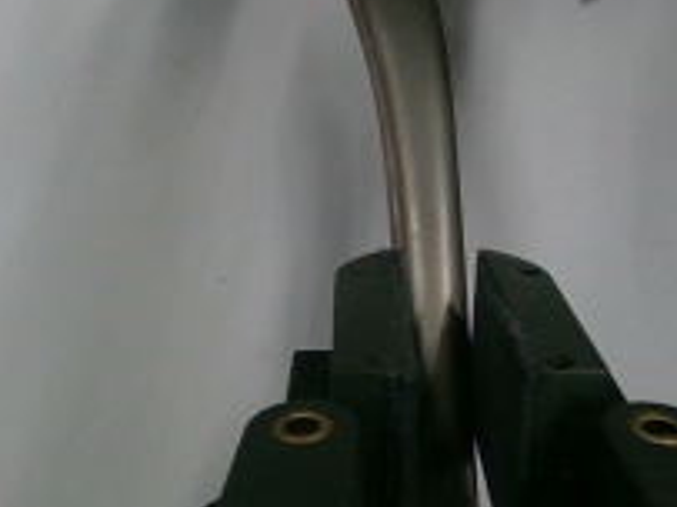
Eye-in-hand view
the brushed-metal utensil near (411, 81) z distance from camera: 12.5 centimetres
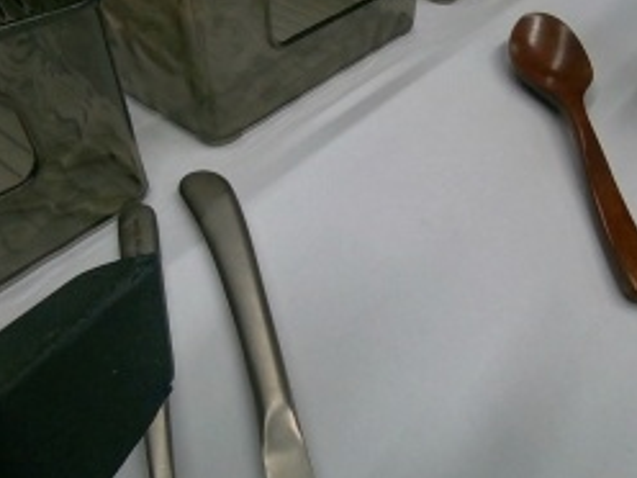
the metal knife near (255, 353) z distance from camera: 17.1 centimetres
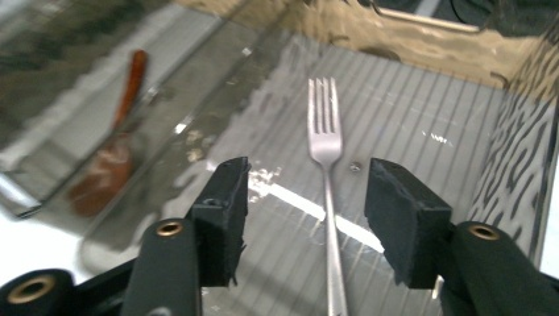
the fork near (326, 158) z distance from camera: 20.7 centimetres
